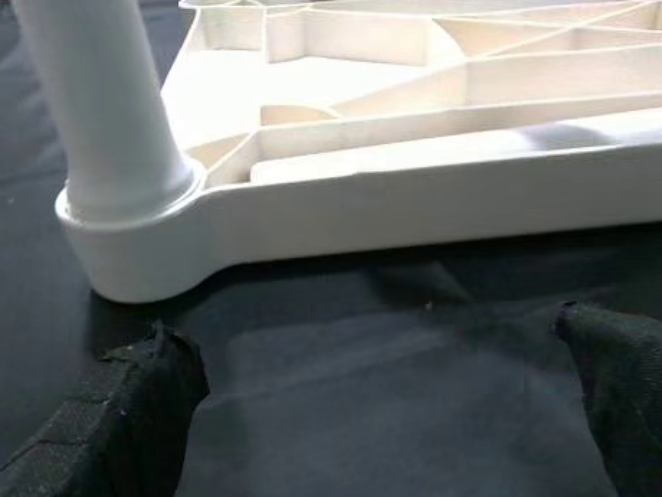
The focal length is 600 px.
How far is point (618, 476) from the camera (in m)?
0.085
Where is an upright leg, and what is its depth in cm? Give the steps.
Position in the image: (97, 92)
Edge pixels: (42, 84), (149, 53)
Apparent size = sqrt((149 - 42)^2 + (84 - 53)^2) = 111 px
True size: about 3.2 cm
Distance from the camera = focal length * true size / apparent size = 600 * 3.2 / 111 = 17.3 cm
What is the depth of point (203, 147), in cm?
22.1
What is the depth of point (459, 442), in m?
0.154
